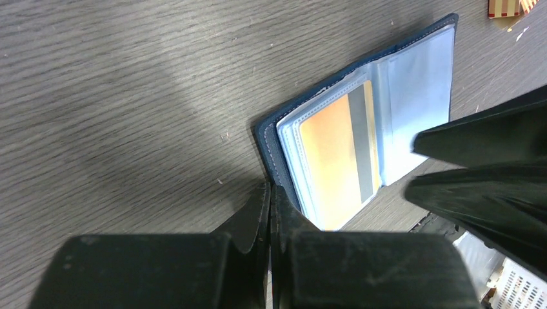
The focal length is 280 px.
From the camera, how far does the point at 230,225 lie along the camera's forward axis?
89mm

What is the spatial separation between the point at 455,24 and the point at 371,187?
0.412 feet

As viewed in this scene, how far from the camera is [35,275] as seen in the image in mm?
101

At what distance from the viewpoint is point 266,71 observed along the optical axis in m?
0.127

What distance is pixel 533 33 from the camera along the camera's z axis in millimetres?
302

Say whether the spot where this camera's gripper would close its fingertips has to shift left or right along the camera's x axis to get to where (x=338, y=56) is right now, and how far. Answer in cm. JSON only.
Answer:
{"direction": "right", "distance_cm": 3.8}

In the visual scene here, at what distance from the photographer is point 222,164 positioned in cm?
13.1

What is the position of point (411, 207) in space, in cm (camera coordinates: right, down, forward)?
(13.6, 5.2, 27.4)

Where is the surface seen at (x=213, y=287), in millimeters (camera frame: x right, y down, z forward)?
(-7, 15, 32)

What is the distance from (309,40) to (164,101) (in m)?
0.075

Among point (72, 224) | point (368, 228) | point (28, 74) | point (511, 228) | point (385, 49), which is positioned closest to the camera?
point (28, 74)

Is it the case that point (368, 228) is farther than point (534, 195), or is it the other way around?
point (368, 228)

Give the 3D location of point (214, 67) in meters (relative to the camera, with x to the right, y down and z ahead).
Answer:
(-0.024, -0.036, 0.113)

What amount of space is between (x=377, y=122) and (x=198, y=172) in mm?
116

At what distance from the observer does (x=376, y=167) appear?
0.633 ft

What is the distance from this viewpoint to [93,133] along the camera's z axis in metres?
0.097

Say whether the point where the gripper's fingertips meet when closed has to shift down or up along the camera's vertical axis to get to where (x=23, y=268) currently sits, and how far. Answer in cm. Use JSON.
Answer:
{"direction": "down", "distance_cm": 2.2}

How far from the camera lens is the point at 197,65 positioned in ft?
0.358

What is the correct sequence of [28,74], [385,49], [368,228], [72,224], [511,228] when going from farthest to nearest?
[368,228] → [385,49] → [511,228] → [72,224] → [28,74]

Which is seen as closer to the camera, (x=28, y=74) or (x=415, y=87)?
(x=28, y=74)

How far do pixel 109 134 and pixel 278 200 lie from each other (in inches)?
2.68

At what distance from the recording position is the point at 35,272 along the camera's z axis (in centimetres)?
10.1

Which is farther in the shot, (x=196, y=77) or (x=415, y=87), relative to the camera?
(x=415, y=87)

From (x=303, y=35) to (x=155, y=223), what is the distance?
110 millimetres

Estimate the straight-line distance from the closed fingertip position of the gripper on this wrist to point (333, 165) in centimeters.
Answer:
4.4

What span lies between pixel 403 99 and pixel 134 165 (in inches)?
6.40

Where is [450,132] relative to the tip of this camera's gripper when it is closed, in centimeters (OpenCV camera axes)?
(10.3, -3.1, 0.6)
